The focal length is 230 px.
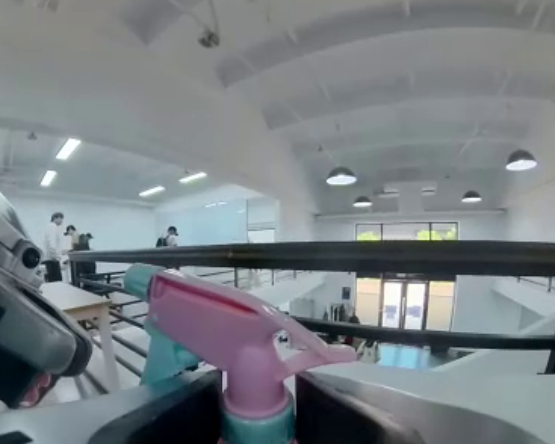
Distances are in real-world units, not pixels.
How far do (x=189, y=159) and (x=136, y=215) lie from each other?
195.01 inches

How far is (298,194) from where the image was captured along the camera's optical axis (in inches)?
272.19

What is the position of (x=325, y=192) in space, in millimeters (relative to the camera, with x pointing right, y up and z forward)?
(1655, 1029, 7875)

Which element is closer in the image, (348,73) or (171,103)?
(171,103)

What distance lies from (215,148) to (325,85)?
2371 mm

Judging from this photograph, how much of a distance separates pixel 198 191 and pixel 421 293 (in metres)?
8.184

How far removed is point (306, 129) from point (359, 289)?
18.511ft

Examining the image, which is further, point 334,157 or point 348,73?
point 334,157

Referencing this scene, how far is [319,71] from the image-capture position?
3769mm

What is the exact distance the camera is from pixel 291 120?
507.0cm

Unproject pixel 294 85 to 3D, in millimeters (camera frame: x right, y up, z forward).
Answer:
(333, 2584, 4121)

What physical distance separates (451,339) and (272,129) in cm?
536.9

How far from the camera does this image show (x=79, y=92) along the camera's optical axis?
1922mm

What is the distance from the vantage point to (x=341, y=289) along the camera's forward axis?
8.010 m

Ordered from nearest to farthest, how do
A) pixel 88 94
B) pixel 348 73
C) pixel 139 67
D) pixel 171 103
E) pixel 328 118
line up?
pixel 88 94
pixel 139 67
pixel 171 103
pixel 348 73
pixel 328 118

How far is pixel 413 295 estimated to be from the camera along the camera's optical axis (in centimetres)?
703.8

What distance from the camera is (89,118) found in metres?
2.081

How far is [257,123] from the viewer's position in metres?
4.915

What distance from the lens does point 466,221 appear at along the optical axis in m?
6.577

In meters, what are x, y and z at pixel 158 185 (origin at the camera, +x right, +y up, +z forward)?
(-3.793, 1.291, 6.847)

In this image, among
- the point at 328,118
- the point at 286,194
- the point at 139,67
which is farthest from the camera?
the point at 286,194

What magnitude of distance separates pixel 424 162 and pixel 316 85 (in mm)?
4072

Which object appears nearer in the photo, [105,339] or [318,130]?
[105,339]
